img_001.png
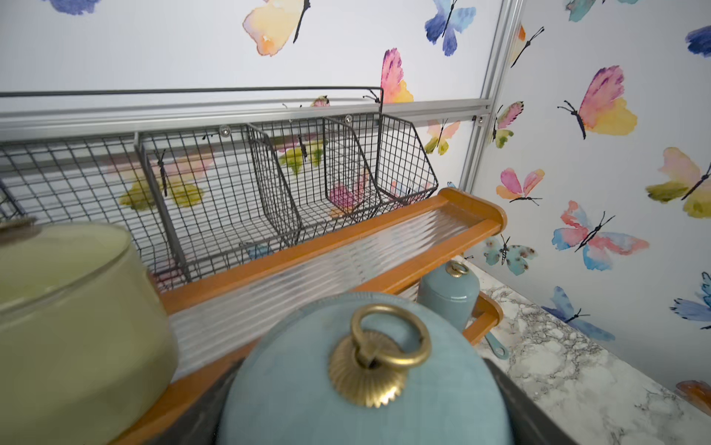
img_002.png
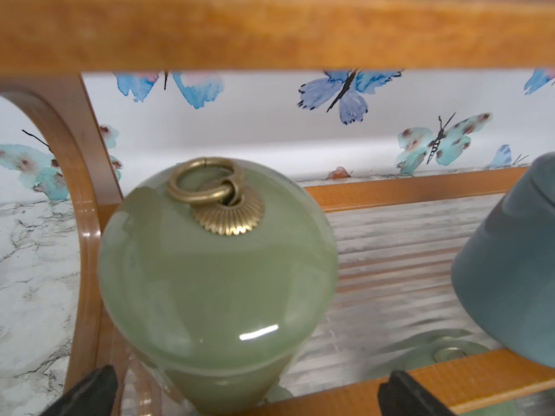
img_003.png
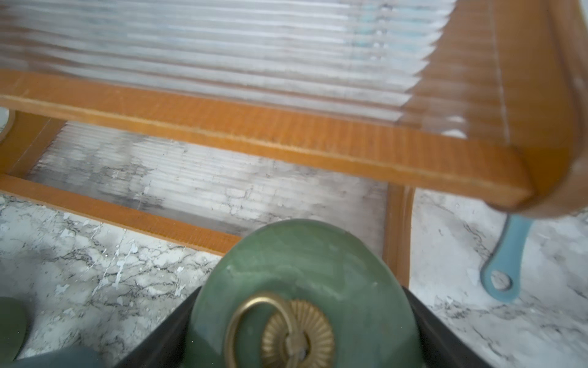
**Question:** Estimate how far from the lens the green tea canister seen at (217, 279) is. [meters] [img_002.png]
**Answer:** 0.072 m

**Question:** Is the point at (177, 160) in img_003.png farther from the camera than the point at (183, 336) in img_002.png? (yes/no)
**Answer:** yes

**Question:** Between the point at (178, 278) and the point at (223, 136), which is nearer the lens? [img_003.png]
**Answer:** the point at (223, 136)

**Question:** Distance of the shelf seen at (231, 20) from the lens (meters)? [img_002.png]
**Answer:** 0.036 m

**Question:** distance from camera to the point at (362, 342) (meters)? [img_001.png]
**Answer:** 0.068 m

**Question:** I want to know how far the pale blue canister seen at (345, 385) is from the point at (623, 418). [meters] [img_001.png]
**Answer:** 0.640 m

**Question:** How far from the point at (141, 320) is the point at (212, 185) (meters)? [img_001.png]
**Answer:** 0.265 m

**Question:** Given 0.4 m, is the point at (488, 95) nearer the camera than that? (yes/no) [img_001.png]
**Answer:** no

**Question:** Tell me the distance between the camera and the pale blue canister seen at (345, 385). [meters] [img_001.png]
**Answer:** 0.063 m

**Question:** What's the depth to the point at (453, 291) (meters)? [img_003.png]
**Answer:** 0.191 m

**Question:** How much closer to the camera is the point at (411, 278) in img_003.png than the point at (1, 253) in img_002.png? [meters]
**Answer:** 0.099 m

